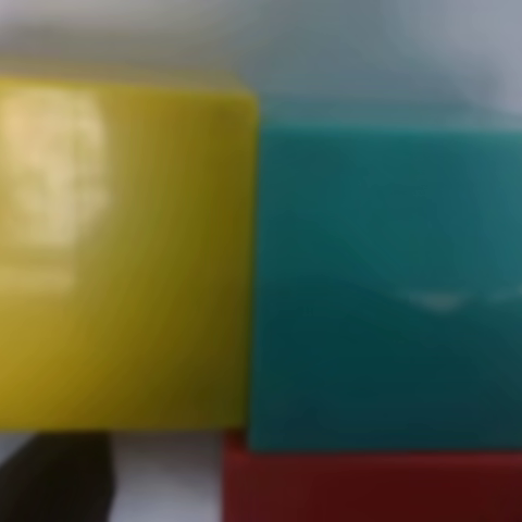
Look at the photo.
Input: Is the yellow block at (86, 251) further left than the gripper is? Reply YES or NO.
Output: YES
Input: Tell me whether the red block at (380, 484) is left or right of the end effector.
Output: right
